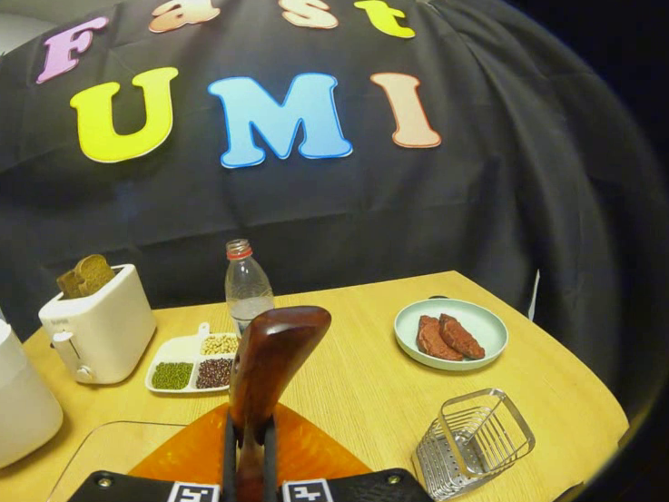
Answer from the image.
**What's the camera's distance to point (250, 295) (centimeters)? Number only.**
34.9

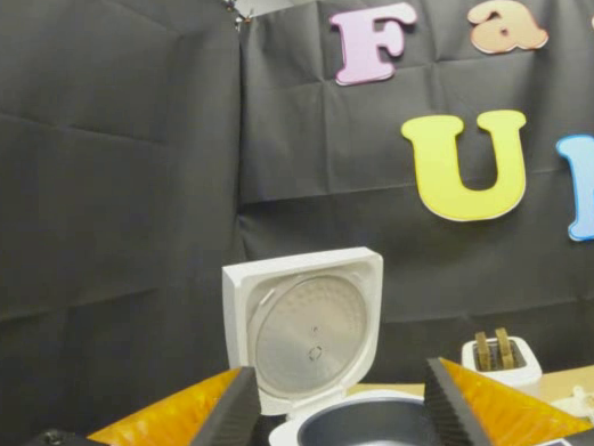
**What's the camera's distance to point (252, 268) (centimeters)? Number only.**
39.7

